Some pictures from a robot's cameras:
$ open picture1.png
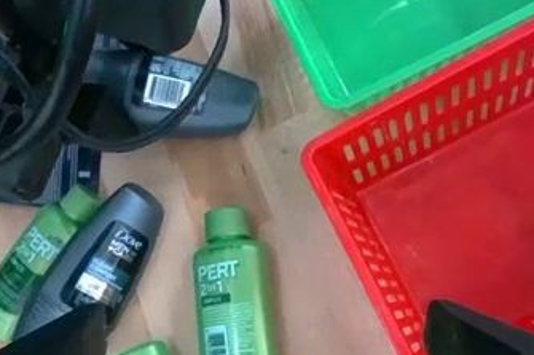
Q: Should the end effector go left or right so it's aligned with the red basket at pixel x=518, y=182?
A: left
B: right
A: B
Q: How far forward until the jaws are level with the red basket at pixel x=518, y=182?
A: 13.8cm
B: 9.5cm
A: A
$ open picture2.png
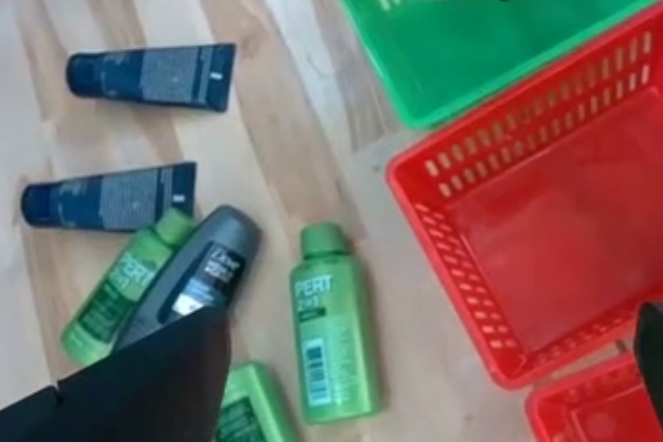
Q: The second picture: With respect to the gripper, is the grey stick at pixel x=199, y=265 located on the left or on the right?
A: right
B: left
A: B
